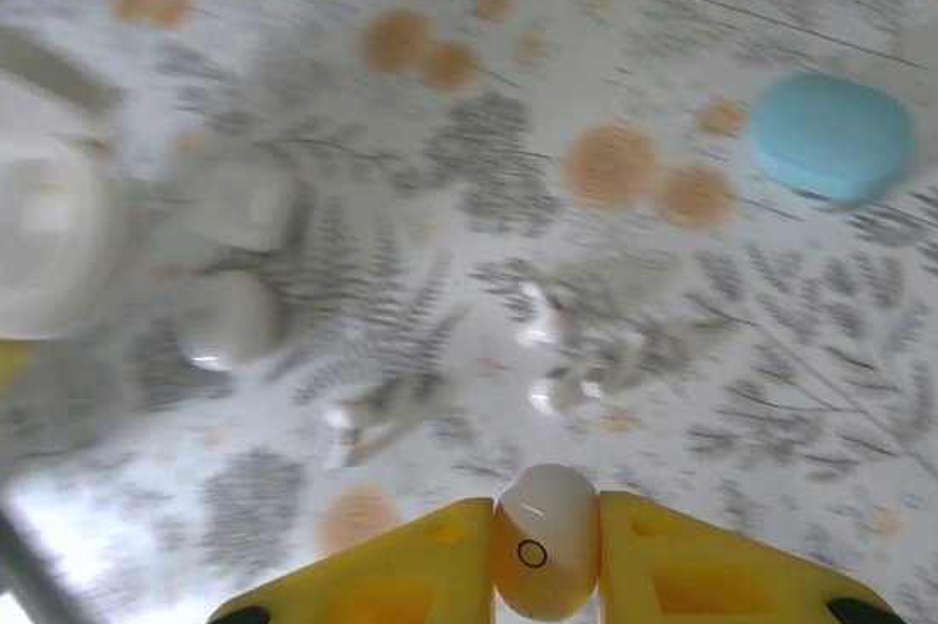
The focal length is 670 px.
Depth of the light blue oval case at pixel [833, 138] from the viewer, in centimeters? Answer in JSON. -> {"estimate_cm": 24.6}
How much jaw opening does the light blue oval case at pixel [833, 138] require, in centimeters? Answer in JSON. -> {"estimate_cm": 5.9}
